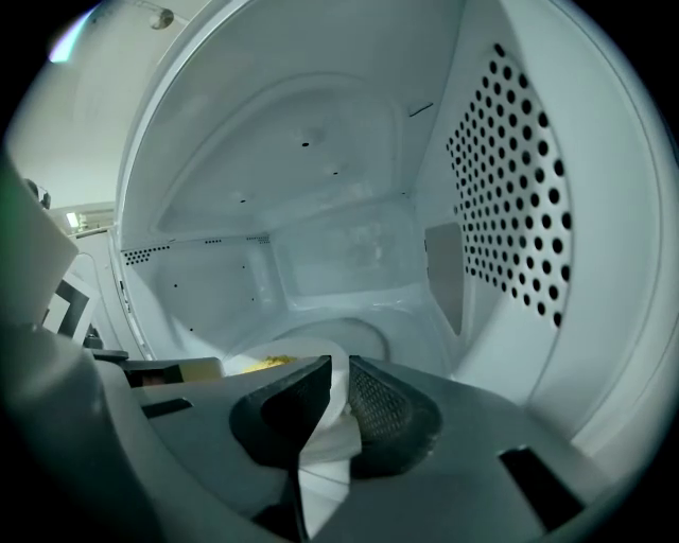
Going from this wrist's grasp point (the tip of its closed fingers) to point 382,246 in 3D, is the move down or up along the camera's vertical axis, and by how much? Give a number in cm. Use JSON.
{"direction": "up", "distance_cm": 10.3}

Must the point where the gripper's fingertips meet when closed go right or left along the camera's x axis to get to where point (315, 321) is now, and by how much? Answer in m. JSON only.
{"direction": "left", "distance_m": 0.035}

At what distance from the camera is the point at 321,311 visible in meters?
0.31

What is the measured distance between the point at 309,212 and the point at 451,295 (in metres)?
0.23

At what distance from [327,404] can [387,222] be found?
25.0 cm

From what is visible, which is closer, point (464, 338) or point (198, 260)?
point (464, 338)

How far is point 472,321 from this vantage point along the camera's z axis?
64 millimetres

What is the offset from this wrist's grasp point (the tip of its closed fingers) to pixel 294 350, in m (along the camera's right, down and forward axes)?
(-0.036, 0.018, 0.035)

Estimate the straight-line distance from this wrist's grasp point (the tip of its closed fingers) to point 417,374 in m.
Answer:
0.06

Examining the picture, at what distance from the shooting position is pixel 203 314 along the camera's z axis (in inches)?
7.80

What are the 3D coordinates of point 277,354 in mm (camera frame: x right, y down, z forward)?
(-60, 77, 142)

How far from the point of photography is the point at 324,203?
22.8 cm

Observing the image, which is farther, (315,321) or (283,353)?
(315,321)

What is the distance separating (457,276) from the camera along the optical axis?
82mm

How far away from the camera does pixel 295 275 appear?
0.34 meters

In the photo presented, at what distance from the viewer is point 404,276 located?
0.867 ft

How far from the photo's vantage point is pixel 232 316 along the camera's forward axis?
0.25 metres

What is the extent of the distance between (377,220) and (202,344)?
333 mm

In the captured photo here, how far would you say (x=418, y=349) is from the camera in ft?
0.50

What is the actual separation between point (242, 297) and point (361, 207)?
268 mm

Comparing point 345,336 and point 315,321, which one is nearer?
point 345,336

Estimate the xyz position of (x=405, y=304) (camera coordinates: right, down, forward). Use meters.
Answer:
(0.112, 0.049, 0.259)

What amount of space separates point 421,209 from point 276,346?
21.2cm

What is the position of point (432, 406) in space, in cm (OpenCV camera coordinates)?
(3.6, 5.1, 4.7)

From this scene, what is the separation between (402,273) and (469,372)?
212 mm

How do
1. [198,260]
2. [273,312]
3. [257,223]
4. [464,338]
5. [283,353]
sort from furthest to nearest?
[273,312] → [257,223] → [198,260] → [283,353] → [464,338]

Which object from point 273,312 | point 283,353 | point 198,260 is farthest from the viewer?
point 273,312
